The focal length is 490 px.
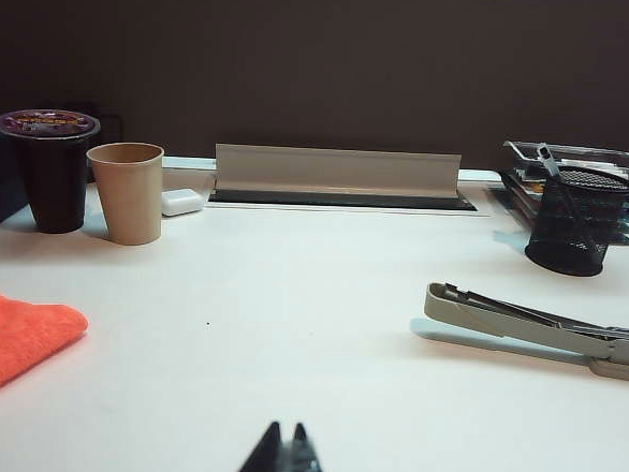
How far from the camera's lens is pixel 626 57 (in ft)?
2.41

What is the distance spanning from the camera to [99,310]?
0.42 m

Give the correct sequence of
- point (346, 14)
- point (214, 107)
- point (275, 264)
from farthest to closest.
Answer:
point (214, 107), point (346, 14), point (275, 264)

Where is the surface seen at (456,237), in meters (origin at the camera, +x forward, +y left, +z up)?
(0.598, -0.176, -0.002)

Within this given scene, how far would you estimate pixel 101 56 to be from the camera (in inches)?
27.06

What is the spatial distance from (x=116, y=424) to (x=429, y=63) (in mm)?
627

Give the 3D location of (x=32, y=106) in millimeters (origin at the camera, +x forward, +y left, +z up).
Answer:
(712, 397, 183)

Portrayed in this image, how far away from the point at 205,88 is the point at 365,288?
412 millimetres

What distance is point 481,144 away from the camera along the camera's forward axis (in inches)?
30.81

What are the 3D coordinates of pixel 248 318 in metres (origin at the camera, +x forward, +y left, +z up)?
(0.419, 0.057, -0.071)

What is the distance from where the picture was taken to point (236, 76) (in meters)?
0.71

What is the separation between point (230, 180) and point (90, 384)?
17.18 inches

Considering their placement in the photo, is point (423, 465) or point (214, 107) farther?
point (214, 107)

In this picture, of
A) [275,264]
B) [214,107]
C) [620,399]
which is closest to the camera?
[620,399]

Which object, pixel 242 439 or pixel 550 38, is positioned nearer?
pixel 242 439

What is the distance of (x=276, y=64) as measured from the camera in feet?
2.32

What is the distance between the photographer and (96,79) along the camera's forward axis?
701 millimetres

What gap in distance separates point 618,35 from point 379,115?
373mm

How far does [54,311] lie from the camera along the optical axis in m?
0.37

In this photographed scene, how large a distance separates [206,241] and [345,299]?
0.18m

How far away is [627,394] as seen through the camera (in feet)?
1.17

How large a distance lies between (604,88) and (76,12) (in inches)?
30.46

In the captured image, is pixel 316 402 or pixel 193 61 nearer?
pixel 316 402
